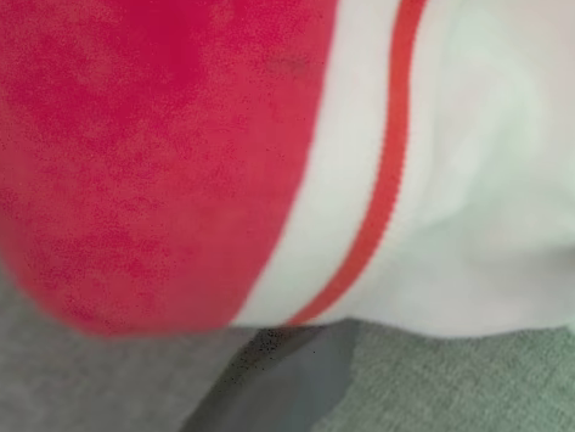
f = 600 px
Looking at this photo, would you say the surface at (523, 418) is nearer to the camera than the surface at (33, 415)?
No.
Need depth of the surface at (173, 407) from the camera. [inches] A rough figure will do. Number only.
4
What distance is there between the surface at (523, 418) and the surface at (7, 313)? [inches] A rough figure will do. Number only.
4
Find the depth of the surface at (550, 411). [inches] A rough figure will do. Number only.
5
